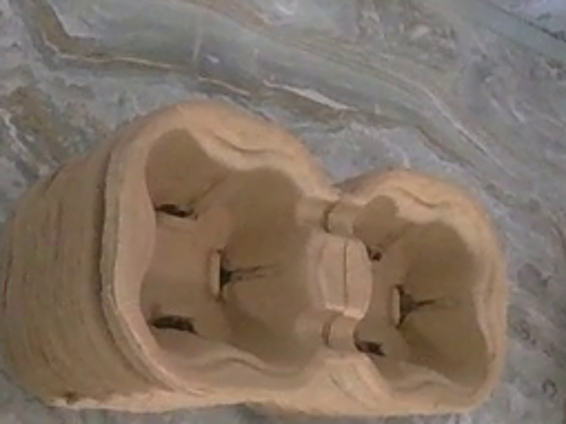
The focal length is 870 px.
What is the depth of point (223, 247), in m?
0.36
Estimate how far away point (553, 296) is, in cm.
63.4
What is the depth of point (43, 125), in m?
0.45
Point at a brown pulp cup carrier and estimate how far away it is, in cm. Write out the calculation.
Position in the image: (187, 265)
Endpoints: (249, 403), (256, 119)
Span in pixels = sqrt((256 - 249)^2 + (403 - 119)^2) = 284 px
True span ≈ 10.6 cm
Depth = focal length * true span / span in pixels = 870 * 10.6 / 284 = 32.5 cm
